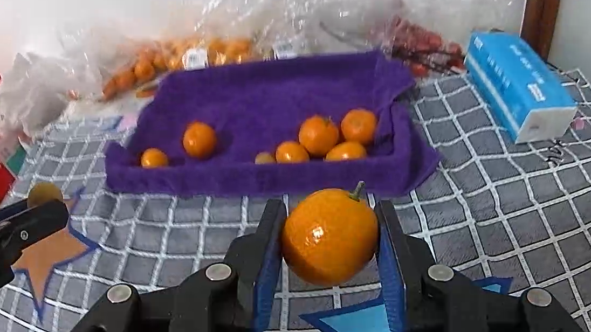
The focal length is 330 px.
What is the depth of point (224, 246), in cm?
28.9
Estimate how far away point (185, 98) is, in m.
0.460
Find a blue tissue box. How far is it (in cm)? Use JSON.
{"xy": [522, 91], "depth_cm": 32.7}
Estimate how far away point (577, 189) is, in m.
0.280
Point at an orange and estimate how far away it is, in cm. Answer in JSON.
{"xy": [330, 232], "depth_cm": 9.2}
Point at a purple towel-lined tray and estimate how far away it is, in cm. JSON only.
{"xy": [255, 105], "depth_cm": 44.7}
